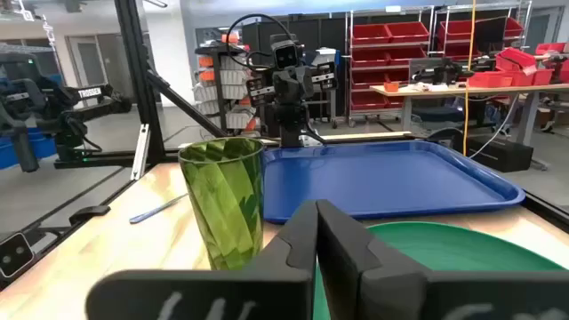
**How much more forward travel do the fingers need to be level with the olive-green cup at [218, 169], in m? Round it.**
0.14

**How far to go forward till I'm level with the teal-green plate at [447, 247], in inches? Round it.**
7

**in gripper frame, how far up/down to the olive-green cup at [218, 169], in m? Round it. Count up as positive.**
-0.04

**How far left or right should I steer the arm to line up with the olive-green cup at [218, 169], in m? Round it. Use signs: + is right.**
-0.07

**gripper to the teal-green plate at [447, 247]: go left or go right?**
right

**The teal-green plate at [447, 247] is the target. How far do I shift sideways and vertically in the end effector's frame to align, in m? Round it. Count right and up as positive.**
[0.18, -0.15]

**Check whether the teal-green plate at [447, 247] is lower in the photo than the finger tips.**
yes

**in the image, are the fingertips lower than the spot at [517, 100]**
yes

